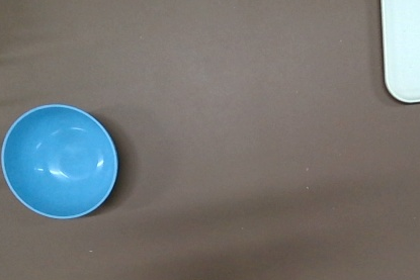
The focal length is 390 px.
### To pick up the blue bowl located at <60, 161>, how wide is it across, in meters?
Roughly 0.130 m

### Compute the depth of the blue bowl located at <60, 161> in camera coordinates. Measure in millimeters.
Roughly 495 mm

